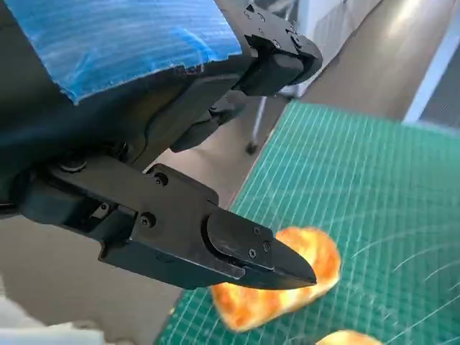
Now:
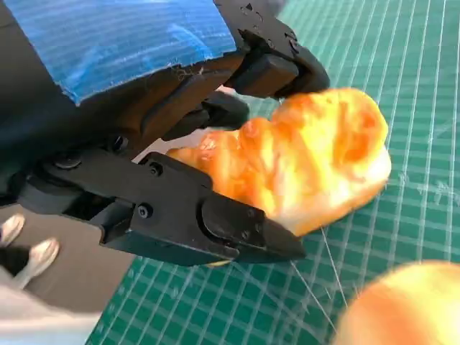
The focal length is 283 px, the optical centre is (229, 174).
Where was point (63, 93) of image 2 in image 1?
on the gripper
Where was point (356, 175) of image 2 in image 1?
[322, 282]
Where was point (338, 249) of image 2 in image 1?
[307, 316]
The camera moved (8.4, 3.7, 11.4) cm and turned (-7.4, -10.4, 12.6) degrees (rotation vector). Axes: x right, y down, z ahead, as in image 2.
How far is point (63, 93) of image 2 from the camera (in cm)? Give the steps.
Match in image 1: it moves with the camera, so can't triangulate
Estimated depth ~ 5.2 cm
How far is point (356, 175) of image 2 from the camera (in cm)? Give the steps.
Match in image 1: (322, 282)
Lens distortion: small
Without the rotation = (322, 282) rotated by (7.4, 10.4, -12.6) degrees = (397, 220)
Parallax in y = 220 - 175 = 45 px
Pixels from centre = 220 - 174 = 46 px
Depth = (focal length * move down - pixels from centre * move ahead) / parallax = (283 * 3.7 - 46 * 11.4) / 45 = (1047.1 - 524.4) / 45 = 522.7 / 45 = 11.6 cm
